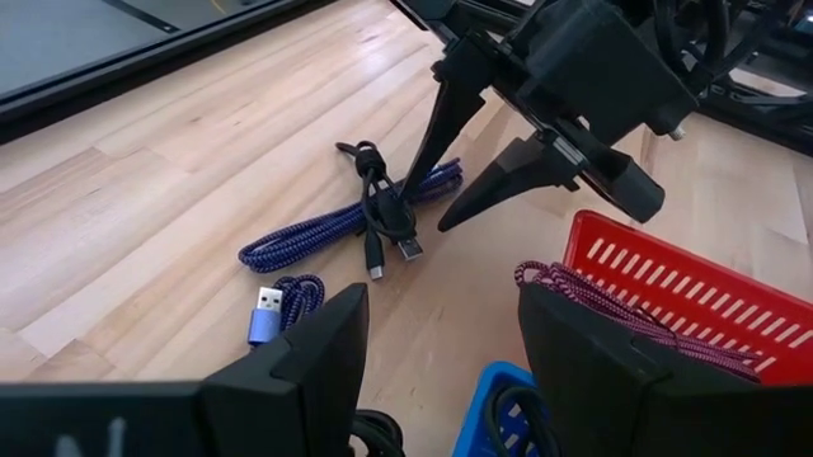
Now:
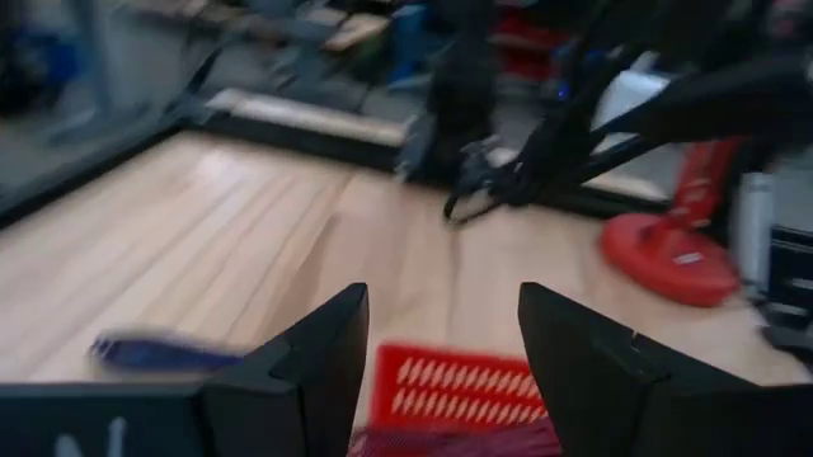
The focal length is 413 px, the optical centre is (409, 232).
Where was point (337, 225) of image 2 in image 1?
hidden
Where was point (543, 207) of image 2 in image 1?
[765, 139]
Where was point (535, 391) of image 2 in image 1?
[740, 319]
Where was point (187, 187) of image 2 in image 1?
[374, 37]
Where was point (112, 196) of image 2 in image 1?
[309, 32]
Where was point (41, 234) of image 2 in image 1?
[252, 53]
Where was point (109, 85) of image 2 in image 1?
out of view
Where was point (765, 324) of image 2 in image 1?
out of view
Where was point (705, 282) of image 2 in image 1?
out of view
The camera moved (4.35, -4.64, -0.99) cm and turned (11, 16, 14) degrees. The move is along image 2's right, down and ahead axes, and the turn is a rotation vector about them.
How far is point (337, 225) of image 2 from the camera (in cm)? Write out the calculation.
In image 1: hidden, so can't triangulate
Depth ≈ 44.3 cm
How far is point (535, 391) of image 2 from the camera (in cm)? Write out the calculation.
In image 1: (740, 319)
Lens distortion: small
With the camera's turn undone = (740, 319) rotated by (-11, -16, -14) degrees = (609, 323)
Disparity in x = 609 − 535 = 74 px
Pixels from centre = 609 − 409 = 200 px
Depth = (focal length × move right − pixels from centre × move ahead) ÷ disparity = (413 × 4.35 − 200 × (-0.99)) ÷ 74 = (1796.55 − (-198)) ÷ 74 = 1994.55 ÷ 74 = 27.0 cm
